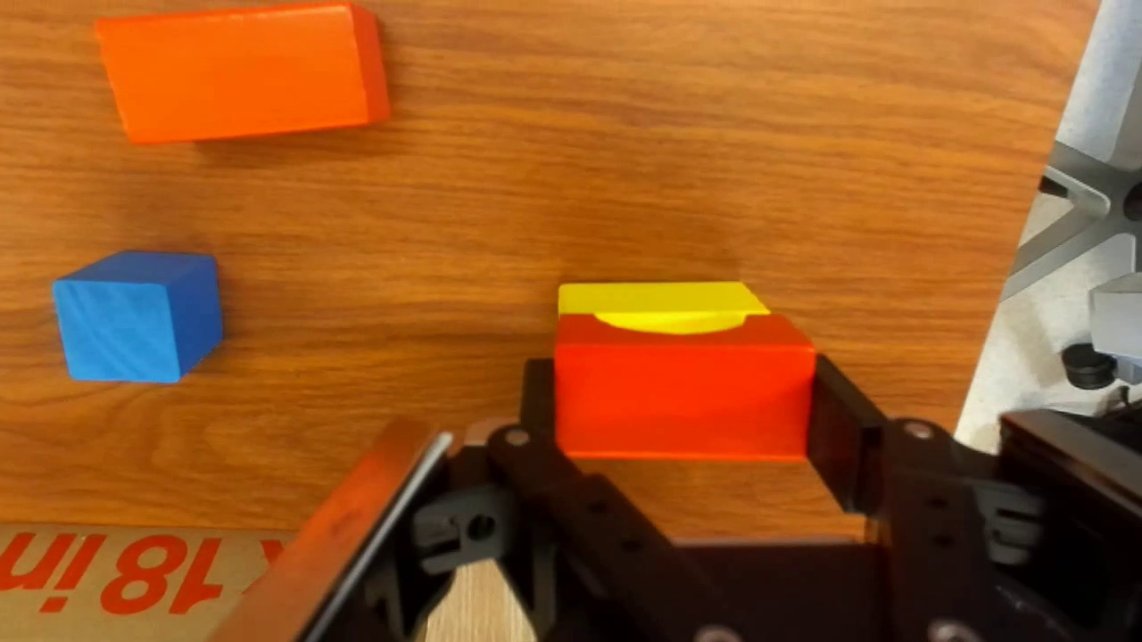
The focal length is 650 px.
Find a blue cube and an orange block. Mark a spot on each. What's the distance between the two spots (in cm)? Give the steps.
Blue cube: pixel (136, 301), depth ≈ 17.6 cm
Orange block: pixel (244, 72), depth ≈ 15.7 cm
Offset across the image ≈ 6.6 cm
Depth offset = 17.6 - 15.7 = 1.9 cm
Distance = √(offset across the image² + depth offset²) = √(6.6² + 1.9²) = 6.9 cm
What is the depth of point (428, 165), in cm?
19.7
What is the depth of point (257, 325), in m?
0.212
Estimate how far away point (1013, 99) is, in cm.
20.1
